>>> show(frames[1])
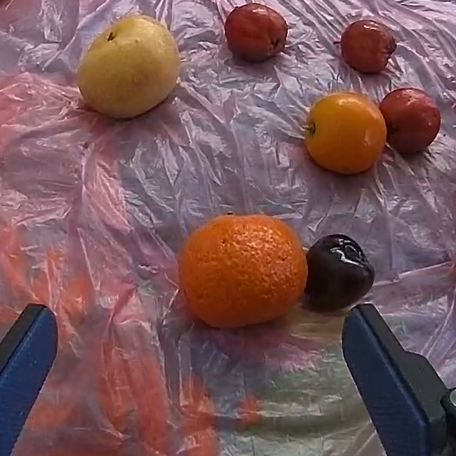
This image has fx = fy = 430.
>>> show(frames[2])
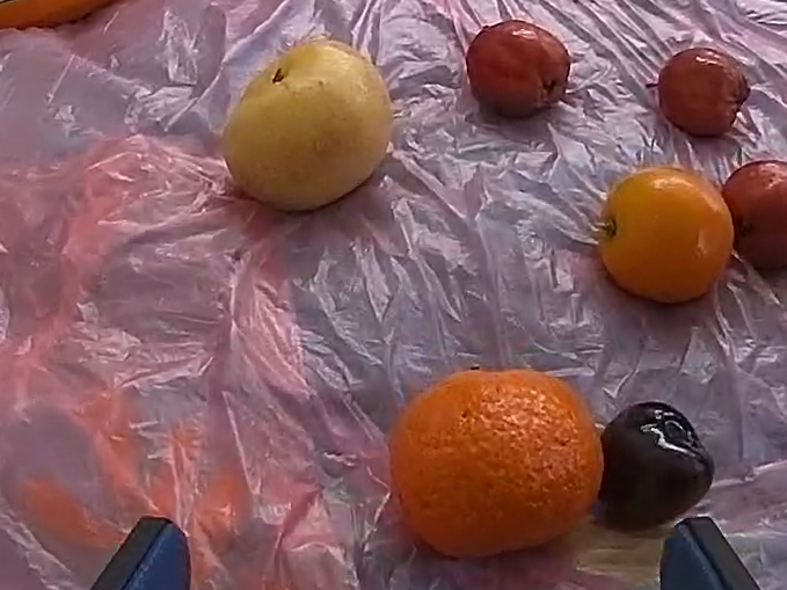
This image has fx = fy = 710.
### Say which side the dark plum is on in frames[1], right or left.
Right

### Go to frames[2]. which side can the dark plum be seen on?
Right

